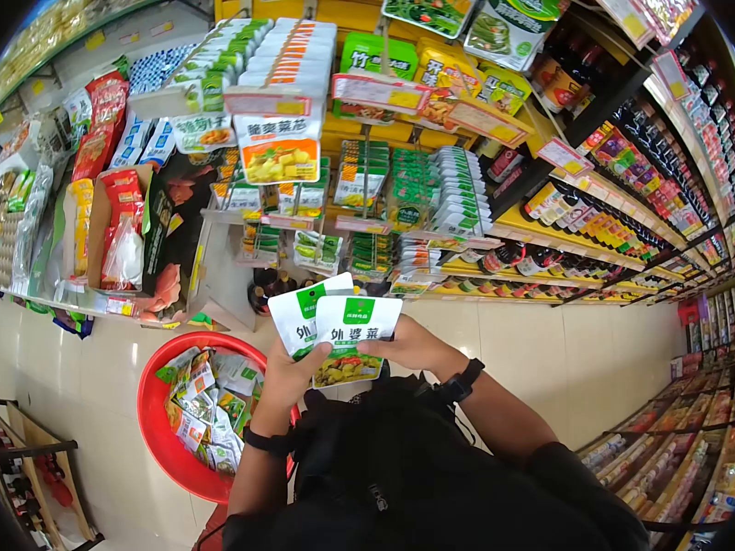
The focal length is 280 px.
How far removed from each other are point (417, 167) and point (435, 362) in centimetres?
44.5

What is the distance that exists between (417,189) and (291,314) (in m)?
0.402

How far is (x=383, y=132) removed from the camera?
2.234 feet

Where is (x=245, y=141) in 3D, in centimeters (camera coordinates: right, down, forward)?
(-16.4, -18.0, 32.5)

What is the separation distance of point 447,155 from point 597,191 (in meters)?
0.401

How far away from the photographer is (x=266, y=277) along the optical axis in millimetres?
1241

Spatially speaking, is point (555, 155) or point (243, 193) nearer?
point (555, 155)

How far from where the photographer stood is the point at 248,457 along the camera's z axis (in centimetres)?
31.2

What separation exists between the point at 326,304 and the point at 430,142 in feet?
1.838

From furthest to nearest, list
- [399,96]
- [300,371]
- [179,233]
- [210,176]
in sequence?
1. [210,176]
2. [179,233]
3. [300,371]
4. [399,96]

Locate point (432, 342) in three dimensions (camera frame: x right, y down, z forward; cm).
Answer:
(9.2, 9.5, 38.9)

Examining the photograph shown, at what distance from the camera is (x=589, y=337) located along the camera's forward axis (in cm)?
178.3

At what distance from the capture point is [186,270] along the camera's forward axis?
1.693 feet

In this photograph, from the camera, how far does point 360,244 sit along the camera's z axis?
0.809 meters

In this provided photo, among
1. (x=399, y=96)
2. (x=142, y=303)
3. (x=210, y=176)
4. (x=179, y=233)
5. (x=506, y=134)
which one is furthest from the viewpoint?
(x=210, y=176)

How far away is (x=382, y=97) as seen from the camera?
245mm

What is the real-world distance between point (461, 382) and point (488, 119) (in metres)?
0.336

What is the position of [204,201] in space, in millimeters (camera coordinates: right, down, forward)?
(-390, -177, 580)

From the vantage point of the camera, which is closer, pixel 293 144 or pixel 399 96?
pixel 399 96

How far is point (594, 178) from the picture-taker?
47.5cm

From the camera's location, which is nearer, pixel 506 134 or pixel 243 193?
pixel 506 134

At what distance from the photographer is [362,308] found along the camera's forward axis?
0.369 meters

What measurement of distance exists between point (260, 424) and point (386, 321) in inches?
9.07
